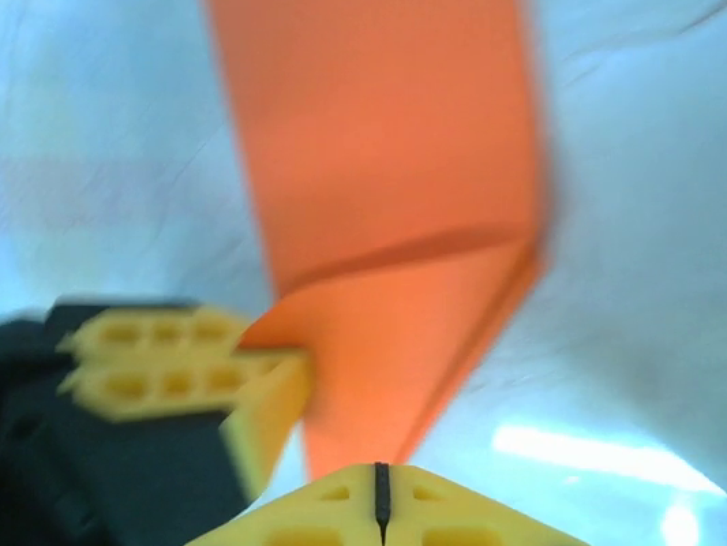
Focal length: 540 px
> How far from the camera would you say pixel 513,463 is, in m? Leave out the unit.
0.123
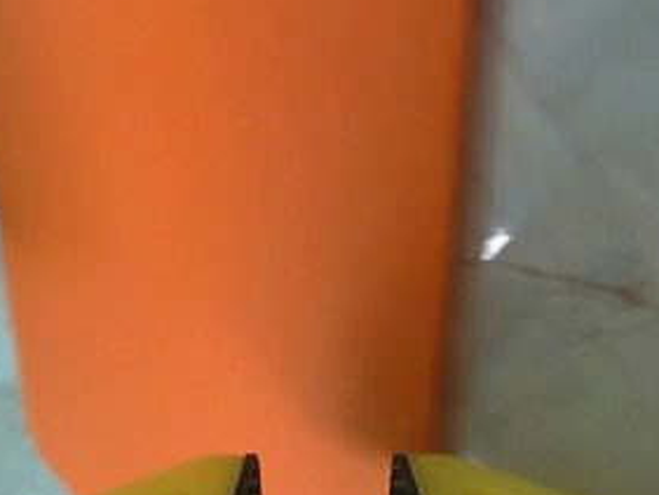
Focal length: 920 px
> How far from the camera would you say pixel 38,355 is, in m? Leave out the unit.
0.167
